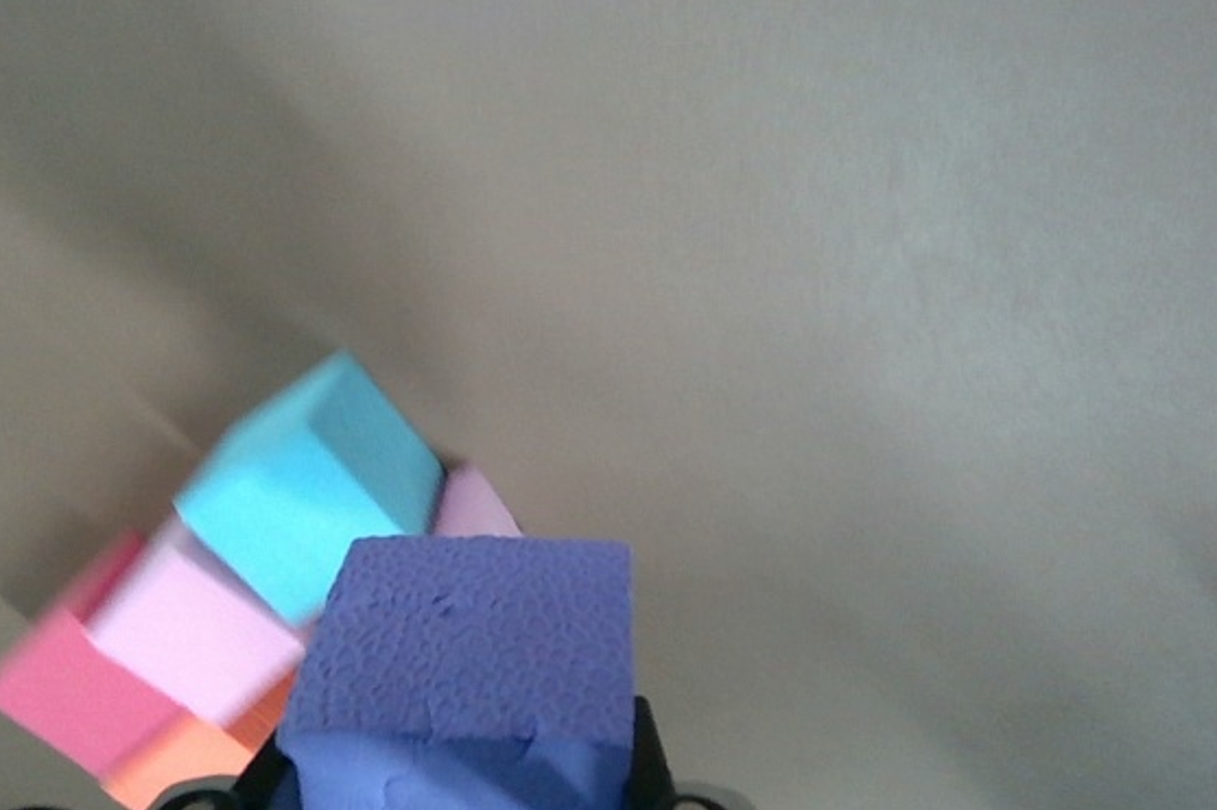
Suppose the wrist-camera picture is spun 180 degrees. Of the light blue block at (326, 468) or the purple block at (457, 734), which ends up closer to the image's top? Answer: The purple block
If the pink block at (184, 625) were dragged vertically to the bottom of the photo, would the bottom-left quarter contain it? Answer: Yes
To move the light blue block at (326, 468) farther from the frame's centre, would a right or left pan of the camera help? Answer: Right
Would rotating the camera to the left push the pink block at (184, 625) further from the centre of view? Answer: No
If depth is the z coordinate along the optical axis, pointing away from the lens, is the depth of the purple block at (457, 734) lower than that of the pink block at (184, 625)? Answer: Yes
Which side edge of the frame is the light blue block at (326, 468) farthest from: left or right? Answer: Right
